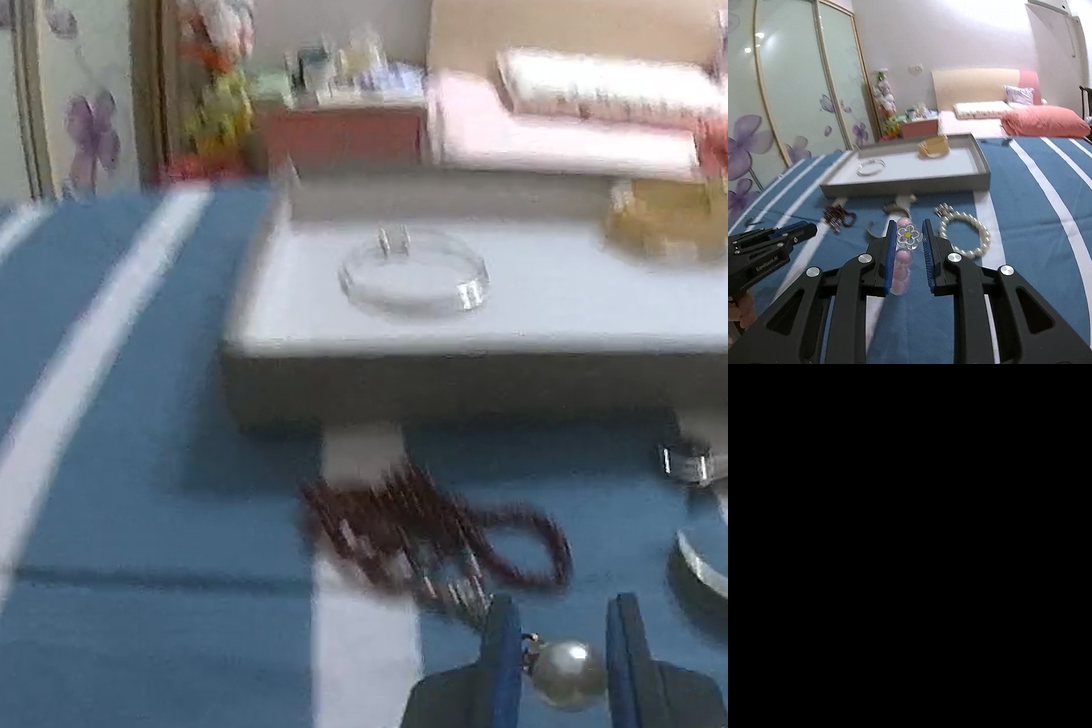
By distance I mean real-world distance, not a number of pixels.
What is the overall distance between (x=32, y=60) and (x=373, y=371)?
4.830ft

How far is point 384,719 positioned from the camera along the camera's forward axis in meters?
0.155

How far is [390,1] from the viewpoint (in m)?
2.025

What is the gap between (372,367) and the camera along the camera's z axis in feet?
0.765

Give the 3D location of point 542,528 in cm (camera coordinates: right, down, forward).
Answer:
(5.3, 4.9, 20.2)

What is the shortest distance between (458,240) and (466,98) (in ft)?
5.516

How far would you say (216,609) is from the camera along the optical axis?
0.186m

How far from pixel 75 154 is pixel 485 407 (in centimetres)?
167.1

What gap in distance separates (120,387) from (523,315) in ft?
0.582

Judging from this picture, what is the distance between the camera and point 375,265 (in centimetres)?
35.4

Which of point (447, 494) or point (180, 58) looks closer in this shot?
point (447, 494)

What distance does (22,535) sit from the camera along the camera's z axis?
0.698ft

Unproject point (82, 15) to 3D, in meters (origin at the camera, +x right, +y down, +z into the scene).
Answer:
(-0.767, -0.868, 1.520)

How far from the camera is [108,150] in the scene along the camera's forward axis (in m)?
1.818

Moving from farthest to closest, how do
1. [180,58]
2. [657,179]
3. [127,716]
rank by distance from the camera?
[180,58] → [657,179] → [127,716]

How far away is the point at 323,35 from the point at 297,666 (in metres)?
2.228

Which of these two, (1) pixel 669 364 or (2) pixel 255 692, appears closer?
(2) pixel 255 692

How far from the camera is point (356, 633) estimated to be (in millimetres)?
177

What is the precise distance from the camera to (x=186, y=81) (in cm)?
204.8

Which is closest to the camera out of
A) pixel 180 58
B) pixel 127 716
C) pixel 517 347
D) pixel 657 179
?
pixel 127 716

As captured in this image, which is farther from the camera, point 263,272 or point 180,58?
point 180,58

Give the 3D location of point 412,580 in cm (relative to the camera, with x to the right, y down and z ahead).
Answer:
(1.2, 6.0, 19.0)

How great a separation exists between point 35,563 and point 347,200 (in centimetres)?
26.8
